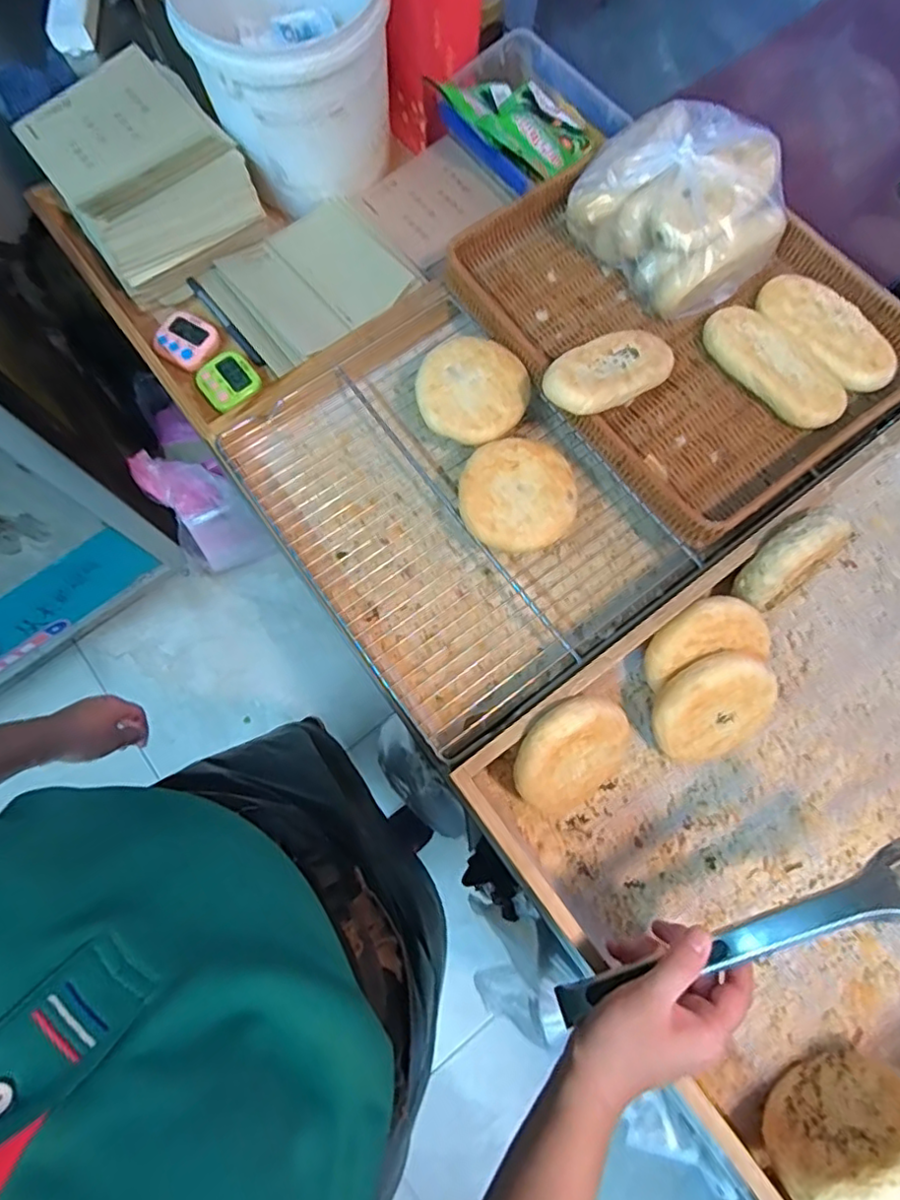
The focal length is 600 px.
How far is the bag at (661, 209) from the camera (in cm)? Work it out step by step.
Edge pixels: (772, 132), (627, 286)
True span ≈ 21.0 cm
Span in pixels = √((772 − 627)² + (286 − 132)²) = 212 px
Depth = focal length × true span ÷ span in pixels = 600 × 21.0 ÷ 212 = 59.4 cm
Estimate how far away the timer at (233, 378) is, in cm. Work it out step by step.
Edge pixels: (205, 399), (251, 364)
True span ≈ 6.3 cm
Span in pixels = √((251 − 205)² + (399 − 364)²) = 58 px
Depth = focal length × true span ÷ span in pixels = 600 × 6.3 ÷ 58 = 65.2 cm
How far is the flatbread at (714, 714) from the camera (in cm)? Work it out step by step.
Edge pixels: (651, 708), (775, 707)
True span ≈ 10.7 cm
Span in pixels = √((775 − 651)² + (708 − 707)²) = 124 px
Depth = focal length × true span ÷ span in pixels = 600 × 10.7 ÷ 124 = 51.8 cm
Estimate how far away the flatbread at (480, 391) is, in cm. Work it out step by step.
Edge pixels: (414, 391), (530, 391)
True span ≈ 11.4 cm
Span in pixels = 530 − 414 = 116 px
Depth = focal length × true span ÷ span in pixels = 600 × 11.4 ÷ 116 = 59.0 cm
